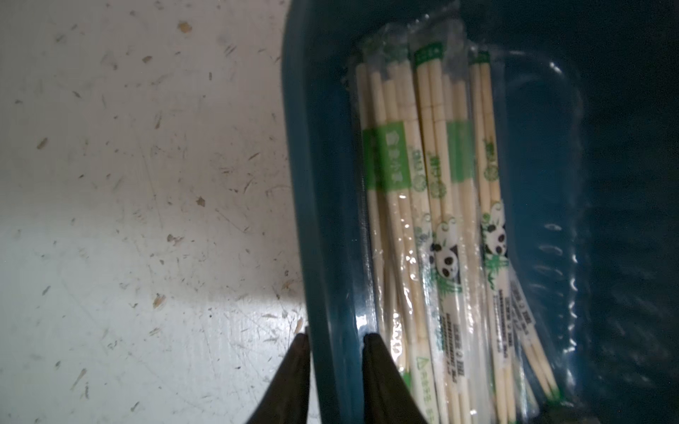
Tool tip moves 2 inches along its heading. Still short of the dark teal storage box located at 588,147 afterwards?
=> yes
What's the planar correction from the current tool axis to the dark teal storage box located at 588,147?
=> Move the gripper 138 millimetres right and 58 millimetres up.
